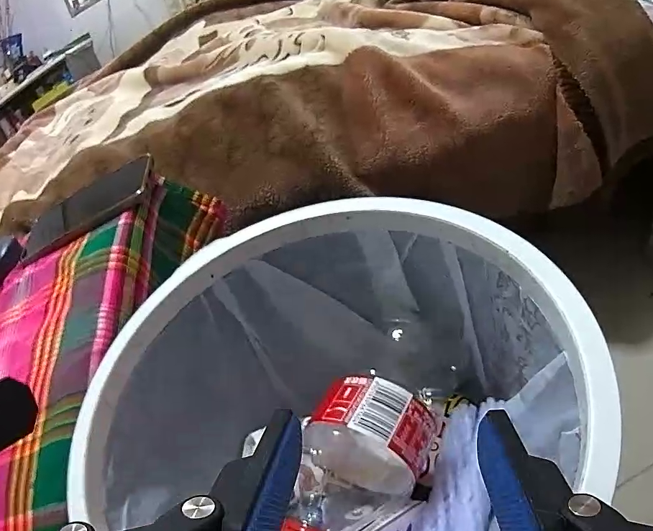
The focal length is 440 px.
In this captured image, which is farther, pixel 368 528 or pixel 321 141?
pixel 321 141

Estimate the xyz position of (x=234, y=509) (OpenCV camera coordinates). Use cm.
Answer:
(-1.9, 4.6, 7.5)

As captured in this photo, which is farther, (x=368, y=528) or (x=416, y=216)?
(x=416, y=216)

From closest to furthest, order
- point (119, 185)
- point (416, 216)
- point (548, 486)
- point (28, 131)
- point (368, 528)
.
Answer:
point (548, 486) < point (368, 528) < point (416, 216) < point (119, 185) < point (28, 131)

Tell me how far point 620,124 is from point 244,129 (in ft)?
1.67

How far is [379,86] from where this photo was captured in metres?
0.54

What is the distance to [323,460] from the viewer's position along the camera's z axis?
0.19 m

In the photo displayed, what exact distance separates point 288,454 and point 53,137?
128.9 cm

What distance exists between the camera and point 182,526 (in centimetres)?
6.8

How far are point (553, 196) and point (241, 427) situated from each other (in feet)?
1.71

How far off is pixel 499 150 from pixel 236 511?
550mm

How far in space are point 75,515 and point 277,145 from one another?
0.47 m

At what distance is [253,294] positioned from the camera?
0.847ft

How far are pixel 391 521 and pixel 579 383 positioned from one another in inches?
4.29

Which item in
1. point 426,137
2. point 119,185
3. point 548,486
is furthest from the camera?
point 426,137

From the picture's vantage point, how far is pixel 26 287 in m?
0.33

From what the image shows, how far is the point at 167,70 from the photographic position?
945mm

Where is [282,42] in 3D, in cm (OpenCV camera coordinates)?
(-8.8, -39.8, 71.9)

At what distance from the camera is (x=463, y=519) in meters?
0.17

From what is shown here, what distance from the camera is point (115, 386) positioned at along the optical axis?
20.5 cm

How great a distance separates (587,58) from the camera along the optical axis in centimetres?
45.9

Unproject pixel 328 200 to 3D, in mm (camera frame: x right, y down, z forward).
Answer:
(1, -78, 533)
